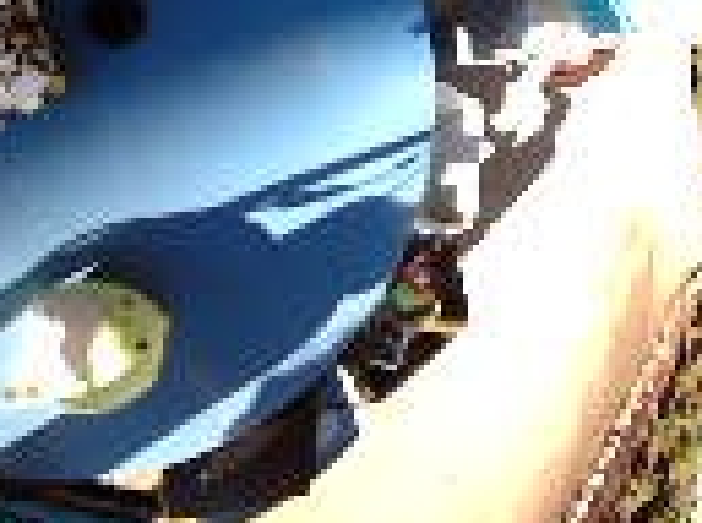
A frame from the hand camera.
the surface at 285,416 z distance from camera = 0.906 m
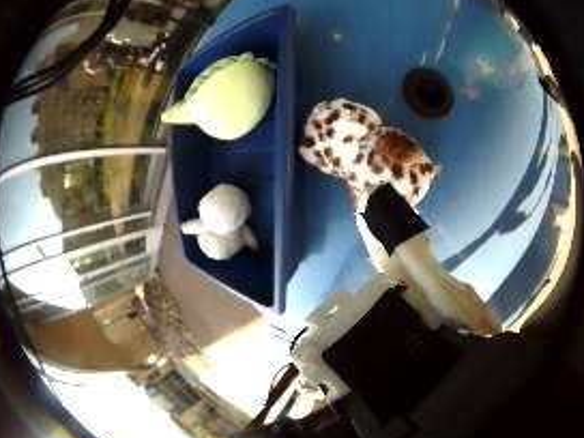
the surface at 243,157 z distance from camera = 0.274 m
